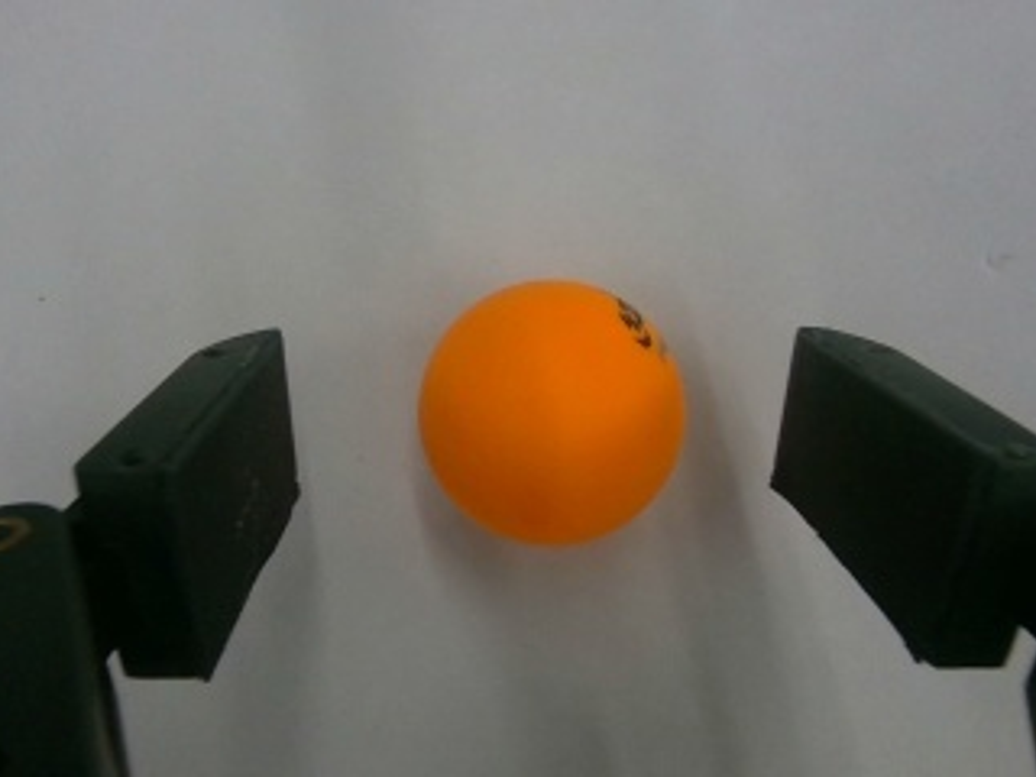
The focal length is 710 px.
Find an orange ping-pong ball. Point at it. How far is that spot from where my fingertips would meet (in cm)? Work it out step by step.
Where the fingertips would meet: at (543, 429), depth ≈ 11.2 cm
Orange ping-pong ball: at (551, 409), depth ≈ 9.2 cm
Forward = object depth − fingertip depth = 9.2 − 11.2 = -2.0 cm
Right of the fingertips ≈ 0.0 cm
Down from the fingertips ≈ -0.4 cm
Straight-line distance = √(forward² + right² + down²) = √((-2.0)² + 0.0² + (-0.4)²) = 2.0 cm
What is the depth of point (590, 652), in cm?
12.1
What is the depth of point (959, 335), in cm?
12.6
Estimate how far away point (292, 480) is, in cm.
10.3
